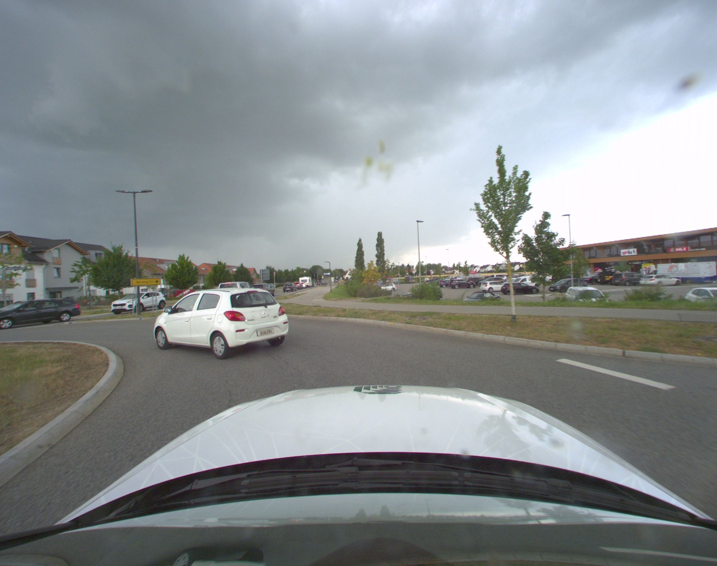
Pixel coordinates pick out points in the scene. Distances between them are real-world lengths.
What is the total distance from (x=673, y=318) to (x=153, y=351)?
14.4 metres

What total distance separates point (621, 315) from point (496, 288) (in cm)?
3186

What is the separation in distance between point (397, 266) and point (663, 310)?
21.6m

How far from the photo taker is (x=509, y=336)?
691 centimetres

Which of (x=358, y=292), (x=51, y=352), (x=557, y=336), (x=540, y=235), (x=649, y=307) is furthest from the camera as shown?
(x=358, y=292)

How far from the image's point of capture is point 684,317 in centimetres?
810

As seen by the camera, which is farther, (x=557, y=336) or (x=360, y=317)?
(x=360, y=317)

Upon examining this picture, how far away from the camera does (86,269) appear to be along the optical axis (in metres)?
38.6

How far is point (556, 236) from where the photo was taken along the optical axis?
54.4 ft

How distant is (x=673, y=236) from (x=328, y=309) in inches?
2950

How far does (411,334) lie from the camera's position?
26.5 feet

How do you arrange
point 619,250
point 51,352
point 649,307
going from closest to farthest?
point 51,352 → point 649,307 → point 619,250

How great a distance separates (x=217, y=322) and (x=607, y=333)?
885cm

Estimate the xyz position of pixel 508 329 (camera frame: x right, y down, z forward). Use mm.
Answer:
(4080, 1244, 7724)

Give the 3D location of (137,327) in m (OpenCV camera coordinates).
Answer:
(-10.14, 1.99, 14.12)

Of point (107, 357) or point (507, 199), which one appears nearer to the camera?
point (107, 357)

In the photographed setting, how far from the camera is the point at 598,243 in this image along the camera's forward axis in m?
67.8

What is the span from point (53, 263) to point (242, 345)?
51.5 meters

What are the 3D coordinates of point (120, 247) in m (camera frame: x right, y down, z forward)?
(-25.79, -3.86, 33.18)

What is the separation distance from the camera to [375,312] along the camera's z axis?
13.1m

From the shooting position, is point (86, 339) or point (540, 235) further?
point (540, 235)

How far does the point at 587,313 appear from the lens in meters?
9.77

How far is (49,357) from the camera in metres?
7.30
